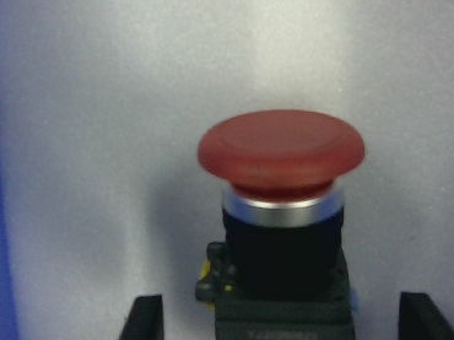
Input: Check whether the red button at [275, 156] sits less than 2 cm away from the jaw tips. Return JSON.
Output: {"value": false}
